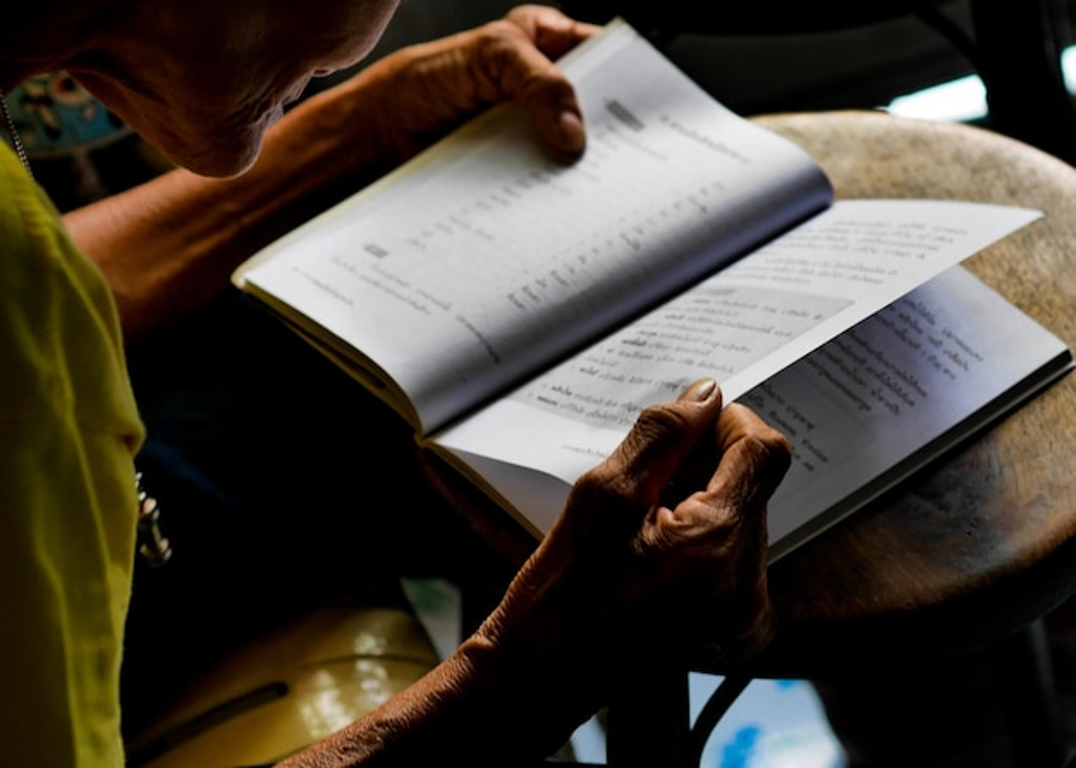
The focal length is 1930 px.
The range from the camera to the open book @ (x=654, y=298) is 26 inches.
Measured along its longest side, the open book @ (x=654, y=298) is about 11 inches.
